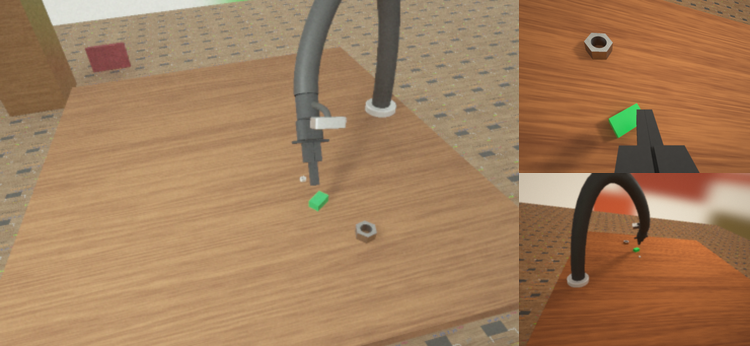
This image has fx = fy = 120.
What is the range offset of the nut at x=599, y=41 behind the block at x=624, y=120 (centimeters)? Return JSON. Answer: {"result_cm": 5.6}
Tell me the distance from the viewpoint to the spot at pixel x=641, y=46. [centimeters] Return JSON. Answer: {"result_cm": 24.0}
How far from the block at x=624, y=120 is the nut at x=599, y=41 (centimeters)? Return JSON. Answer: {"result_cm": 14.1}
